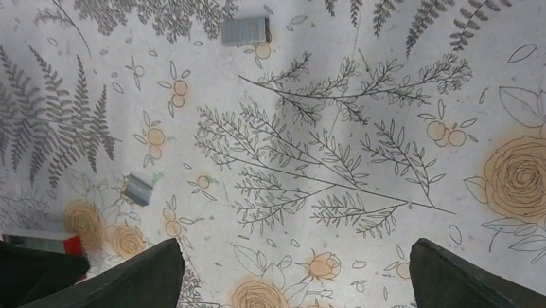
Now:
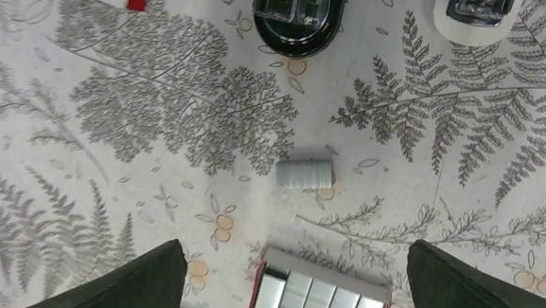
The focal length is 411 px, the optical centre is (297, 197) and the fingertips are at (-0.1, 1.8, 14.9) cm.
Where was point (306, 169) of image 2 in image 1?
[246, 26]
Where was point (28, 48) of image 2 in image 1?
out of view
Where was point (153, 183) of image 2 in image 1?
[126, 54]
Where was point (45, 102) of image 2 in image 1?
out of view
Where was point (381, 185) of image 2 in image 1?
[309, 40]
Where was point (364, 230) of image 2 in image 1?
[295, 87]
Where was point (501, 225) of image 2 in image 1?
[413, 73]
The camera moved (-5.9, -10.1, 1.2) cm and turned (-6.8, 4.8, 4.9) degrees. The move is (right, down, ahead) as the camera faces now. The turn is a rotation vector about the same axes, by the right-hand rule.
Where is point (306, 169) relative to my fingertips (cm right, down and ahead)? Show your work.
Same point in image 1: (246, 26)
Lens distortion: small
Without the rotation = (246, 26) rotated by (6.8, -4.8, -4.9) degrees = (189, -31)
Shift in y = -31 - 169 = -200 px
Pixels from centre = -31 - 197 = -228 px
Depth = (focal length * move down - pixels from centre * move ahead) / shift = (411 * (-10.1) - (-228) * 1.2) / (-200) = (-4151.1 - (-273.6)) / (-200) = -3877.5 / (-200) = 19.4 cm
Right of the camera = (x - centre x) * depth / focal length = (306 - 297) * 19.4 / 411 = 0.4 cm
Down from the camera = (y - centre y) * depth / focal length = (169 - 197) * 19.4 / 411 = -1.3 cm
Offset = (right, down, depth) - fingertips = (0.4, -1.3, 19.4) - (-0.1, 1.8, 14.9) = (0.5, -3.1, 4.5) cm
If I closed now, would that point be between the fingertips? no
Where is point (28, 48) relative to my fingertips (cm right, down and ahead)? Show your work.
Same point in image 1: out of view, so can't triangulate
Depth by eye: about 21.0 cm
Right of the camera: about -13.9 cm
Down from the camera: about -7.7 cm
Offset = (right, down, depth) - fingertips = (-13.9, -7.7, 21.0) - (-0.1, 1.8, 14.9) = (-13.8, -9.5, 6.1) cm
If I closed now, would that point be between the fingertips? no
